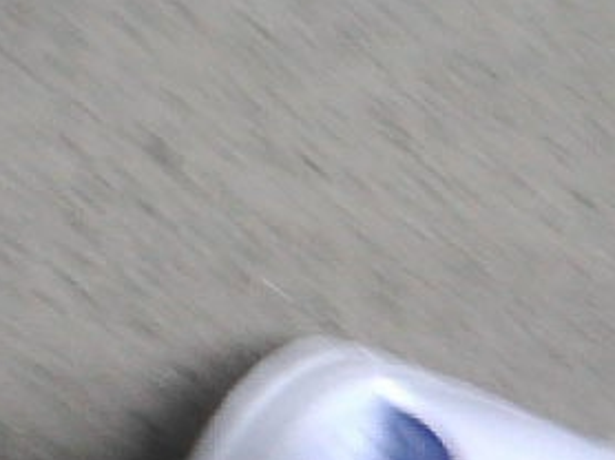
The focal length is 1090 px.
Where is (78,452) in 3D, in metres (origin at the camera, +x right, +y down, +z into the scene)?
(-0.036, 0.035, 0.177)

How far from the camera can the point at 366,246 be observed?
236mm

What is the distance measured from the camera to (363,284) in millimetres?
232

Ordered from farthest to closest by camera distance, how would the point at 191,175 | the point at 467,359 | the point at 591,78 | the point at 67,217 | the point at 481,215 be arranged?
1. the point at 591,78
2. the point at 481,215
3. the point at 467,359
4. the point at 191,175
5. the point at 67,217

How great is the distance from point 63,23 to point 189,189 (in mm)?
36

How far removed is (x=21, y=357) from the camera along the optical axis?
0.574ft

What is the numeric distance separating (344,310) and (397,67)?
2.70 inches

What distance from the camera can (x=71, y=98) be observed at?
0.194 m

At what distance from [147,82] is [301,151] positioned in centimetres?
3.9

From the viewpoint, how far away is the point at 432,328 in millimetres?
243

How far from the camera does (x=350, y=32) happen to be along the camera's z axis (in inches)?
9.97

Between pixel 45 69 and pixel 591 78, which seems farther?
pixel 591 78

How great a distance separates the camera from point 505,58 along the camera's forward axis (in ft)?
0.982

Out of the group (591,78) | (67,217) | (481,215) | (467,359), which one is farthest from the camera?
(591,78)

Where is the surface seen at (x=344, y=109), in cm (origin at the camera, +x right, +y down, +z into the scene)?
(0.8, -2.7, 24.4)

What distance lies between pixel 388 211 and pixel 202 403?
0.230ft

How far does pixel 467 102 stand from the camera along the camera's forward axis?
28.0cm

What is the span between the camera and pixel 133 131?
0.202 metres

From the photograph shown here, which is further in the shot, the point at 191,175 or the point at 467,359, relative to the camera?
the point at 467,359

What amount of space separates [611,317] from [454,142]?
75mm

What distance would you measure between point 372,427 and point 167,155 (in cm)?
6.6

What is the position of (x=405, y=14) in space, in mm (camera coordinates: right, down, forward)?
(25, -54, 271)

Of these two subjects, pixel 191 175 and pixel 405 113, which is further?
pixel 405 113
